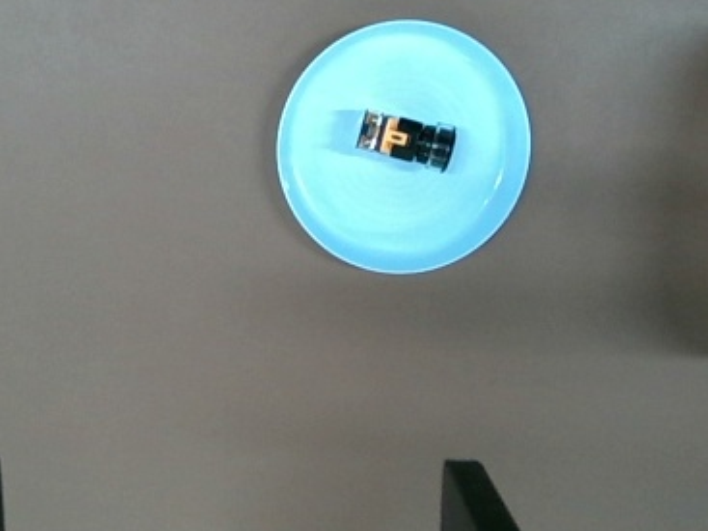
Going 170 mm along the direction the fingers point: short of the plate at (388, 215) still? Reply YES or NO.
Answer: YES.
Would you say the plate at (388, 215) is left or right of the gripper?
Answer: Right.
